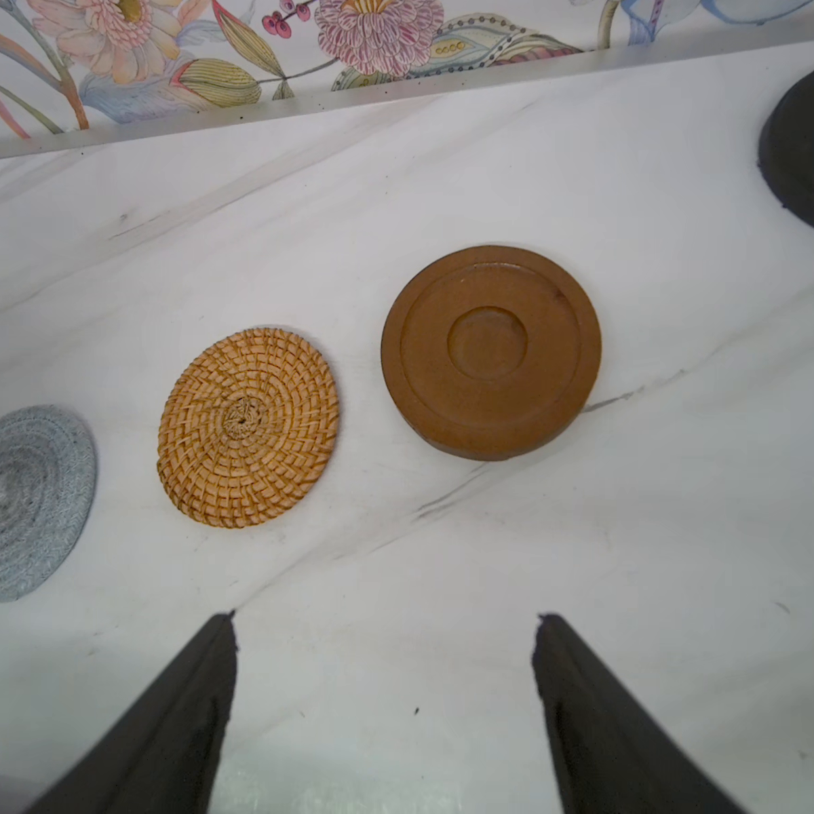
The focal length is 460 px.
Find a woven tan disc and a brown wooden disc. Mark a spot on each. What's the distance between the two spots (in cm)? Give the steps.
Woven tan disc: pixel (247, 422), depth ≈ 25.1 cm
Brown wooden disc: pixel (492, 343), depth ≈ 23.6 cm
Difference across the image ≈ 13.7 cm
Depth difference = 25.1 − 23.6 = 1.5 cm
Distance = √(difference across the image² + depth difference²) = √(13.7² + 1.5²) = 13.8 cm
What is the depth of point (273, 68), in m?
0.359
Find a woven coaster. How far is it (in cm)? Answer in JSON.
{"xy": [26, 470], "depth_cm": 27.0}
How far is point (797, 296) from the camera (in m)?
0.216
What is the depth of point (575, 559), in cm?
19.5
